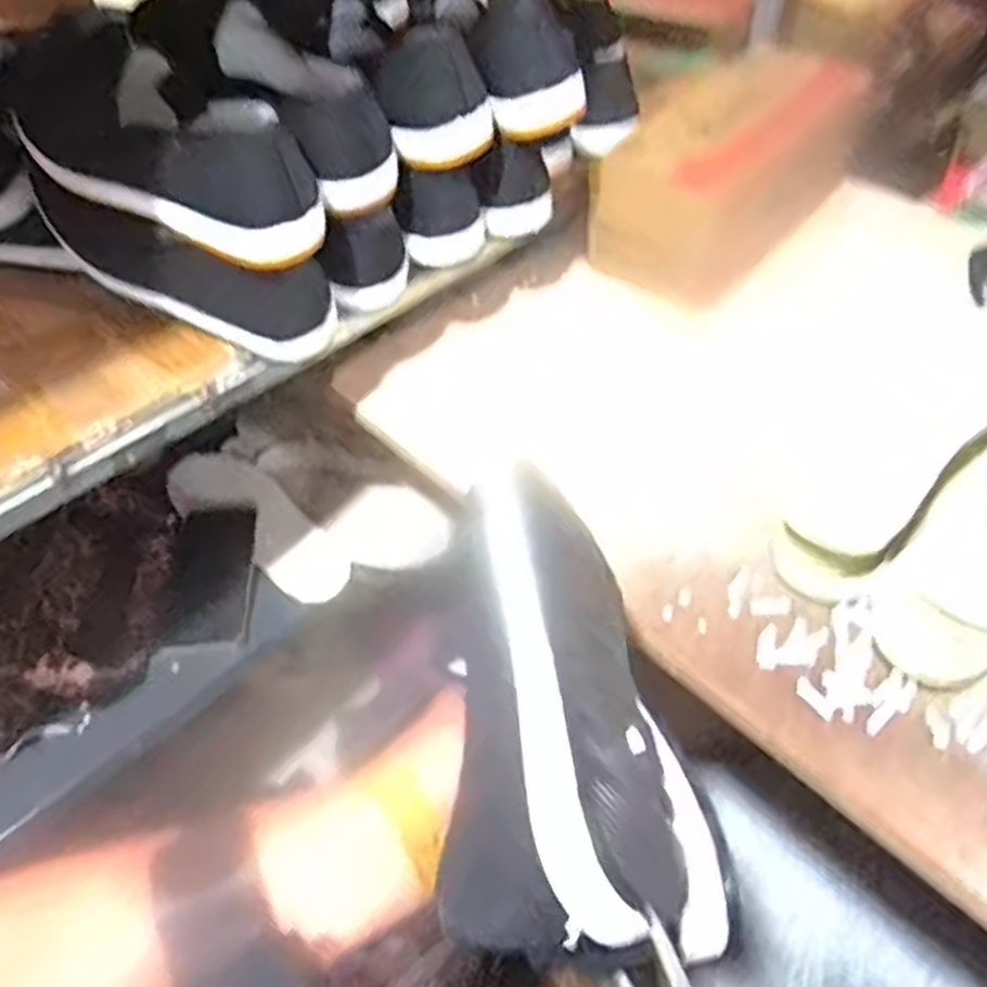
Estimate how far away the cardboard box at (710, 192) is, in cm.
78.3
